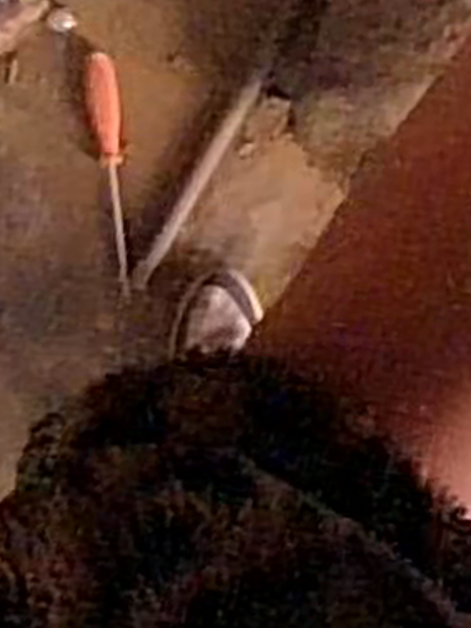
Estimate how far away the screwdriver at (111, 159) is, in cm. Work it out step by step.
Edge pixels: (89, 52), (127, 288)
Physical size across the view ~ 26.5 cm
Size in pixels = sqrt((127 - 89)**2 + (288 - 52)**2) = 239 px
Focal length ~ 1280 px
Distance from the camera = focal length * physical size / size in pixels = 1280 * 26.5 / 239 = 141.9 cm
